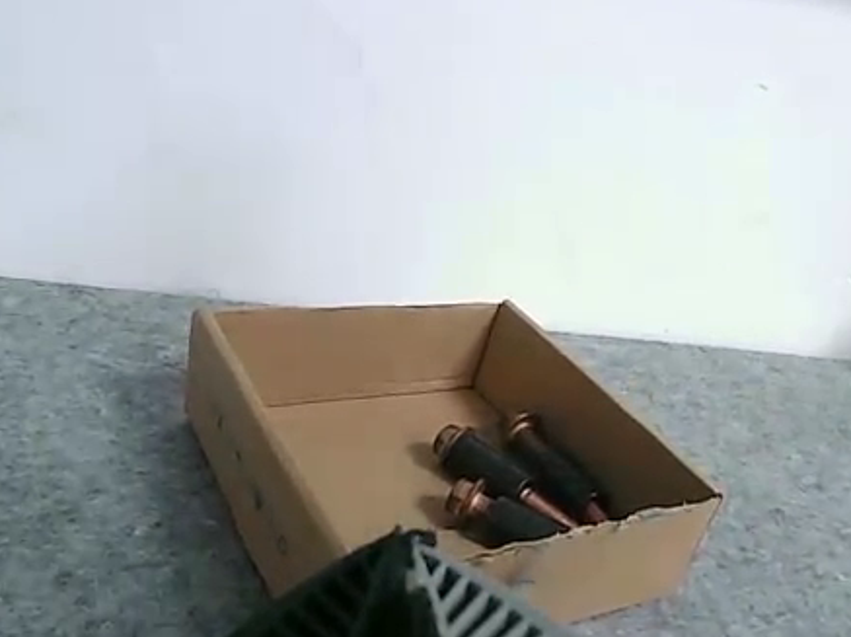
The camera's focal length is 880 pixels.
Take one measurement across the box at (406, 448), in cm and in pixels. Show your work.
Physical size ~ 19.2 cm
Opposite edges: (196, 429), (704, 477)
Size in pixels = sqrt((704 - 196)**2 + (477 - 429)**2) = 510 px
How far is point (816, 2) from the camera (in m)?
0.452
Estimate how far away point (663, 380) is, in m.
0.495
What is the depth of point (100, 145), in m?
0.408
